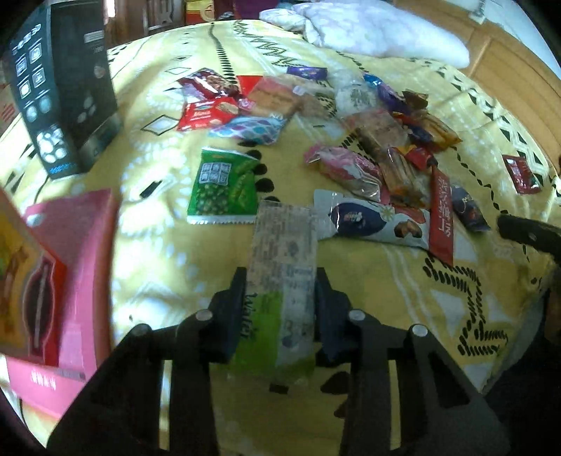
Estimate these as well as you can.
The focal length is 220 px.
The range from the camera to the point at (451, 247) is 5.0 in.
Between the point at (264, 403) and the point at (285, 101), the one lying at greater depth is the point at (285, 101).
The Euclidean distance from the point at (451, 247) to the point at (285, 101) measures 8.0 in.
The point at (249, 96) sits 7.6 in from the camera.
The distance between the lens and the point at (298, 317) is 3.4 in.
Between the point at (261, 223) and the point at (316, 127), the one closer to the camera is the point at (261, 223).
